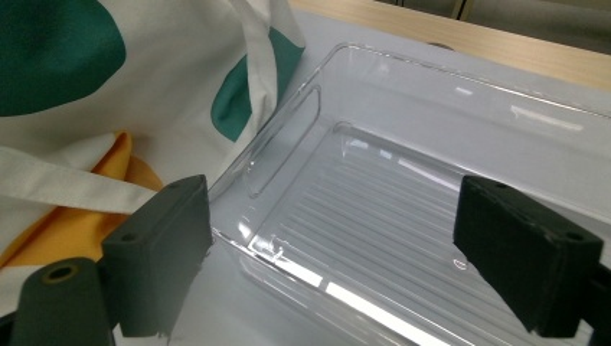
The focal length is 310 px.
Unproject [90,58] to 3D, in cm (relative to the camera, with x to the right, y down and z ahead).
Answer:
(-11.9, -6.3, 17.3)

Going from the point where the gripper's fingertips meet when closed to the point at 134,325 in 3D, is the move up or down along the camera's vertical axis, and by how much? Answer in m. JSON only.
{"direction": "down", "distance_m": 0.026}

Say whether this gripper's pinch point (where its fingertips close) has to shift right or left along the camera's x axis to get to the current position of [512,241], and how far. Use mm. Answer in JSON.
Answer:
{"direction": "right", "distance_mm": 41}

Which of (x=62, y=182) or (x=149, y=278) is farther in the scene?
(x=62, y=182)

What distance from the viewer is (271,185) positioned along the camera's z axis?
23.9 centimetres

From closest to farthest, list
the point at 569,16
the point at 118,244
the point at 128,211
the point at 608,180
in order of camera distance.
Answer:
the point at 118,244
the point at 128,211
the point at 608,180
the point at 569,16

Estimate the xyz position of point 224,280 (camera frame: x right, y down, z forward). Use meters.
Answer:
(-0.052, 0.069, 0.200)

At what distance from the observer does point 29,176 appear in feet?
0.566

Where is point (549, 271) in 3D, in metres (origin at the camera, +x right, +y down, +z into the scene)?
(0.051, 0.021, 0.065)

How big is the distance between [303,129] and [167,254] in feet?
0.694

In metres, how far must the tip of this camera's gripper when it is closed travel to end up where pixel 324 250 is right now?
0.105

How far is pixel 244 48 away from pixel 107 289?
0.209 m

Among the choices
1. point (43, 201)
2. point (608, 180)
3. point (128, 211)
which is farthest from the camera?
point (608, 180)

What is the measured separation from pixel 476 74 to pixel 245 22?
230mm

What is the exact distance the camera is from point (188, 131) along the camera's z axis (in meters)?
0.248

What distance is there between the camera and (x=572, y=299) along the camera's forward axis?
0.065 m

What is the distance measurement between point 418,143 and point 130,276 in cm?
23.8

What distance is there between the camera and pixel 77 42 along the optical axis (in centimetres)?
16.9

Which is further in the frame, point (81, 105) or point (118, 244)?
point (81, 105)

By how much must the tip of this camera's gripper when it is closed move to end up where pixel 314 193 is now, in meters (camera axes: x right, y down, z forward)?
(-0.001, 0.009, 0.121)

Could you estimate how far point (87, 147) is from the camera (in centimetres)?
20.7

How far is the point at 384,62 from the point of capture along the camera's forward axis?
1.061ft

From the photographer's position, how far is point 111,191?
20.0 cm

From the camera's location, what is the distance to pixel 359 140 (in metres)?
0.262

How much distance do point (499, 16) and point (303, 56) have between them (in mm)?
1759

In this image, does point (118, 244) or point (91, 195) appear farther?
point (91, 195)
